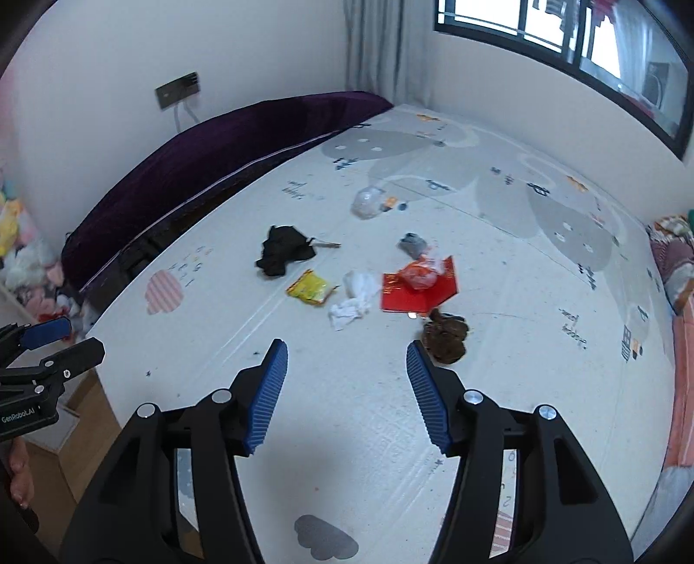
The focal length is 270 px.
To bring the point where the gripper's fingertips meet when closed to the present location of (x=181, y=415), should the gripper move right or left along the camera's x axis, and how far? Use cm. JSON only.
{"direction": "left", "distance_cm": 5.4}

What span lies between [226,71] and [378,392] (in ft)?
3.767

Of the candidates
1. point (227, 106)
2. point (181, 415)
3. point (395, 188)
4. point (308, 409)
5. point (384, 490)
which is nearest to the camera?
point (181, 415)

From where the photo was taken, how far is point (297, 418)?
36.8cm

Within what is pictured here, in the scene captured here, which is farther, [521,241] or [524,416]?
[521,241]

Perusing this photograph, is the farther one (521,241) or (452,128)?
(452,128)

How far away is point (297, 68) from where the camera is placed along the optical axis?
0.942 meters

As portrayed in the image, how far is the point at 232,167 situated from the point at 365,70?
964 mm

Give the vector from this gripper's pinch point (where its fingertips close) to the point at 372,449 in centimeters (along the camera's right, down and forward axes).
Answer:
(3.7, 21.7, 20.7)

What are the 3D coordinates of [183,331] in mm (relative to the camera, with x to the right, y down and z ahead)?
(-327, 105, 455)

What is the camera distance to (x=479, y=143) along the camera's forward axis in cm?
91.8

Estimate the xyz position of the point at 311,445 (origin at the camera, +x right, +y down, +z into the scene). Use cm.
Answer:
(-5.3, 25.0, 34.1)

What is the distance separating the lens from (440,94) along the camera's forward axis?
3.672 ft

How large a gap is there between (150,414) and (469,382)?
444 millimetres

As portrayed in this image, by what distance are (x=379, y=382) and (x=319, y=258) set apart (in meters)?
0.278

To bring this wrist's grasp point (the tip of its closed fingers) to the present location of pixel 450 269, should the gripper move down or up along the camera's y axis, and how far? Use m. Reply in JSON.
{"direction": "up", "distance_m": 0.053}

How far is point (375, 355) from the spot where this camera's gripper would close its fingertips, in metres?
0.317

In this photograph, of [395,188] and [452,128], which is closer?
[395,188]

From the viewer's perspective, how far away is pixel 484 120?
1.068 metres

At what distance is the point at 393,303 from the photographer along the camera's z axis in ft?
1.590

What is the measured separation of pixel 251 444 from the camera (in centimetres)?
6.4

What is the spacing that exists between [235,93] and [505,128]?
1269 millimetres

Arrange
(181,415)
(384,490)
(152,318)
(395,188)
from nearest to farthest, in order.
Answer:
(181,415) < (384,490) < (152,318) < (395,188)

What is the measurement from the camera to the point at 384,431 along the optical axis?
35.2 centimetres

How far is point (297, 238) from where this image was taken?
526 mm

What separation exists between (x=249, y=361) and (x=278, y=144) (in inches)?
28.76

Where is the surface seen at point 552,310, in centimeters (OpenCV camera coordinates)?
(44.9, 6.9, 45.1)
